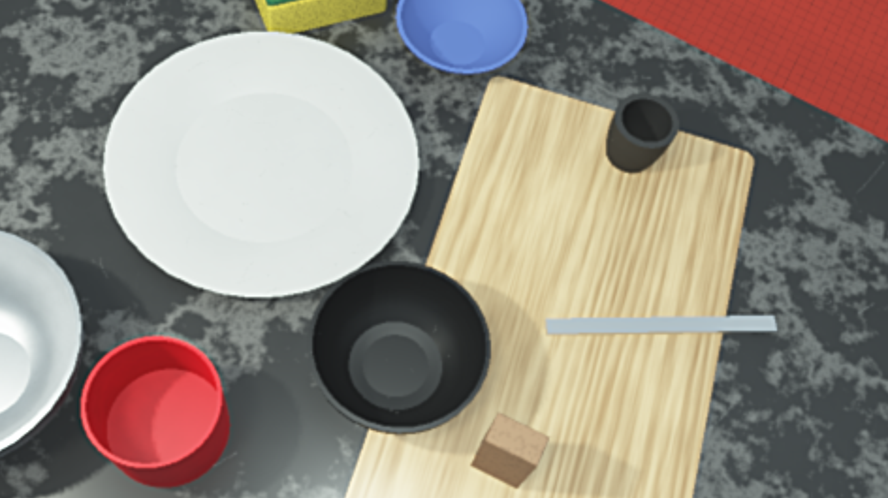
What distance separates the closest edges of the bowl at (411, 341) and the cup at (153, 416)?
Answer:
5.4 cm
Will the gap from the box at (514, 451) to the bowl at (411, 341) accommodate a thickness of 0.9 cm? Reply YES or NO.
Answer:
YES
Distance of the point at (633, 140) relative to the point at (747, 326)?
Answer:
15.3 cm
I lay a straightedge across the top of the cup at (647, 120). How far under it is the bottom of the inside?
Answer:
3.9 cm
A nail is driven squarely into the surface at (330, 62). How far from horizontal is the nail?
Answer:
78°
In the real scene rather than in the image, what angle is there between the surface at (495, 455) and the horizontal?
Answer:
89°
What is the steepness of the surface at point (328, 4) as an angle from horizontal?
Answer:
89°
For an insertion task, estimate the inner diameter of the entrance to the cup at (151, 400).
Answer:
7.5 cm
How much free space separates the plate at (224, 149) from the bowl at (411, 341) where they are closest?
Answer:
1.9 cm
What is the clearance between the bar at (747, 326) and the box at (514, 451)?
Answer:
8.7 cm
